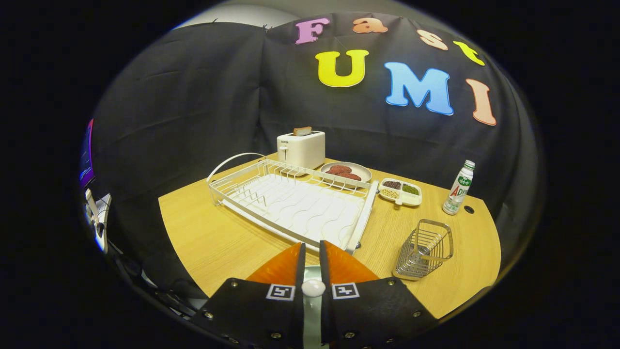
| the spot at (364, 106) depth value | 27.0 inches |
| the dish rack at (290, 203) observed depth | 16.3 inches |
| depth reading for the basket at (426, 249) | 9.3 inches |
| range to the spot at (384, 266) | 9.2 inches |
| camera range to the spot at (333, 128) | 32.2 inches |
